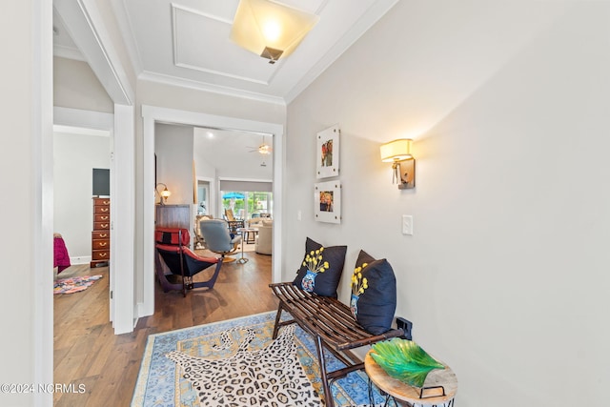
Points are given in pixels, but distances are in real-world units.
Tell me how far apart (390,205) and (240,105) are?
98.4 inches

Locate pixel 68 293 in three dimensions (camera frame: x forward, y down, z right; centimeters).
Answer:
(351, 122, -322)

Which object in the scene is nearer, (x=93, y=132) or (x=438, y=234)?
(x=438, y=234)

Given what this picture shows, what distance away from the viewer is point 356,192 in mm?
2166

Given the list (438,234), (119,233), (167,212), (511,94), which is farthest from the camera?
(167,212)

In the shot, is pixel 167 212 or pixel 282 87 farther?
pixel 167 212

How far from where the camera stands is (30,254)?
0.82m

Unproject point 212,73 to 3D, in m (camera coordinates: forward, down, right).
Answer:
(2.91, -1.47, -1.05)

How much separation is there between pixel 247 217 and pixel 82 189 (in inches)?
258

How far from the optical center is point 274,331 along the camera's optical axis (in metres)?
2.40

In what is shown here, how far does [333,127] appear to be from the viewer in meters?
2.49

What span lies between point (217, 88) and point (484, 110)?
116 inches

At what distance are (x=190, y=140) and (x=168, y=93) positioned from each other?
2.28m

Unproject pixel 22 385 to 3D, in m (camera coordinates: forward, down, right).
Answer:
(0.78, 0.55, -0.86)

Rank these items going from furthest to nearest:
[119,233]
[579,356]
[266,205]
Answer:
[266,205]
[119,233]
[579,356]

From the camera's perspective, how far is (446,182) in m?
1.44

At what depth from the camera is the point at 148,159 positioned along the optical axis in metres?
2.86

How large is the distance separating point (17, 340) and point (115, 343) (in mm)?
1986

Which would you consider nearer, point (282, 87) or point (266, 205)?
point (282, 87)

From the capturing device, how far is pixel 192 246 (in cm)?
557

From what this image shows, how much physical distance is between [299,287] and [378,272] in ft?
3.25

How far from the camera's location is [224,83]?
313 centimetres

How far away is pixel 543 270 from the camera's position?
105 cm
